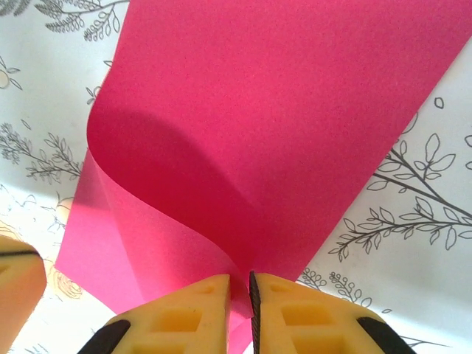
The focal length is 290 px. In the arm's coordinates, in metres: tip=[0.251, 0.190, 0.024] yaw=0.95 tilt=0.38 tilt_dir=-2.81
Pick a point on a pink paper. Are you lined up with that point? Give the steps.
Pink paper: pixel (245, 117)
Spot straight below the gripper: (244, 282)
Error right in the image ~ -0.002 m
Error up in the image ~ 0.054 m
Image right, in the arm's axes = (cos(yaw), sin(yaw)) = (cos(0.95), sin(0.95)) = (0.582, 0.813)
Image up, in the arm's axes = (-sin(yaw), cos(yaw)) = (-0.813, 0.582)
Move = error right * image right + error up * image up = -0.002 * (0.582, 0.813) + 0.054 * (-0.813, 0.582) = (-0.045, 0.030) m
Target = tip + move = (0.251, 0.190) + (-0.045, 0.030) = (0.206, 0.220) m
Length of the move = sqrt((-0.045)**2 + 0.030**2) = 0.054 m
Lined up (within 0.02 m)? 0.054 >= 0.02, so no
